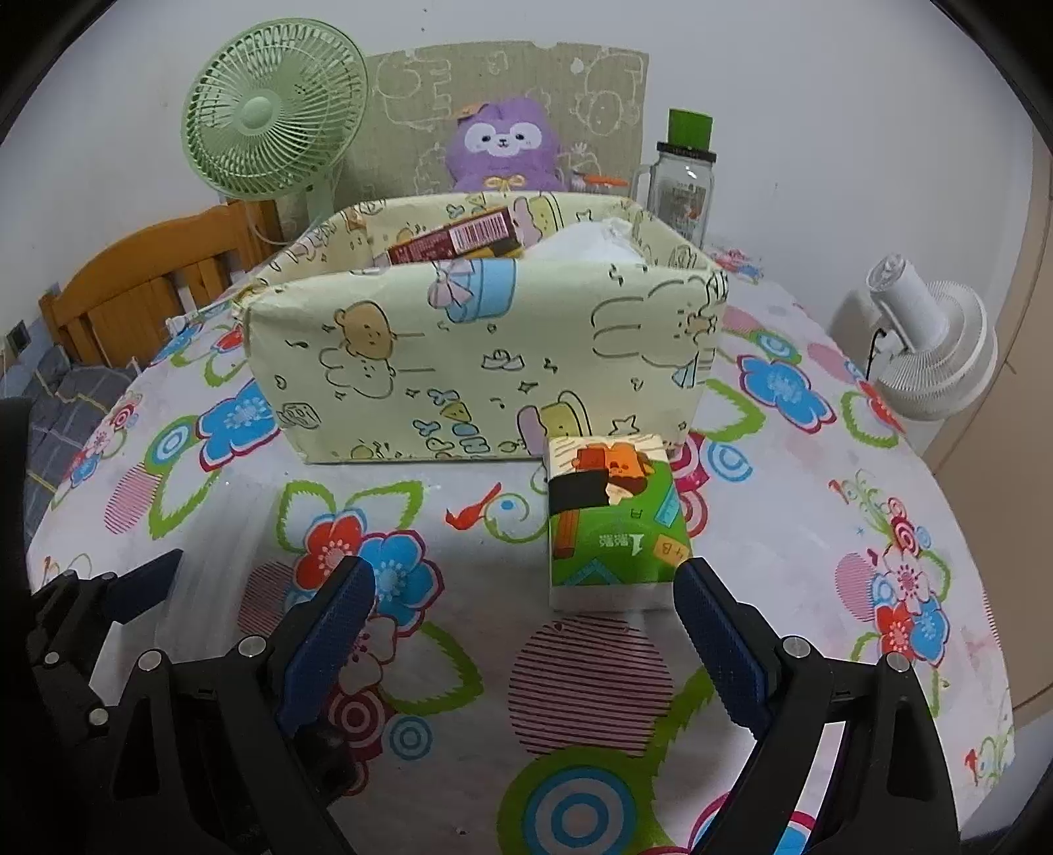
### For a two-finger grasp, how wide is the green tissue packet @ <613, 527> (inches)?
2.1 in

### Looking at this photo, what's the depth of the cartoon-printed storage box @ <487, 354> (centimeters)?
14.4 cm

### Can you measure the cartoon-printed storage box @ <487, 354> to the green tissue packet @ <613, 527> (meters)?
0.077 m

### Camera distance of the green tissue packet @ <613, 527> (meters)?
0.141 m

